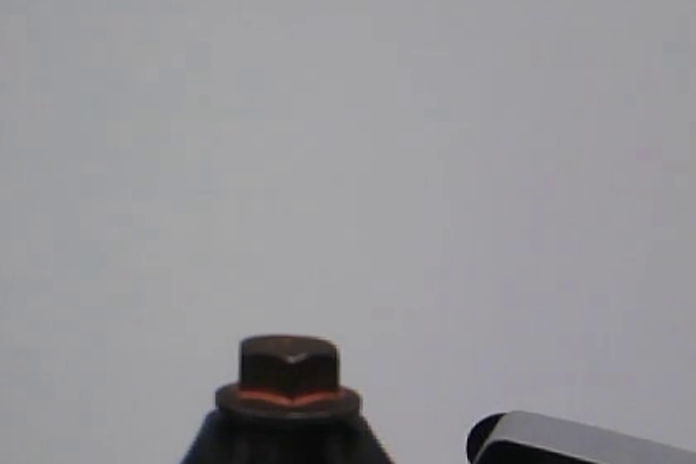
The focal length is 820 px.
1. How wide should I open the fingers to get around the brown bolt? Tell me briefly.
Around 1.4 cm across.
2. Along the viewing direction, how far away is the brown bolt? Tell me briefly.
Around 11.0 cm.
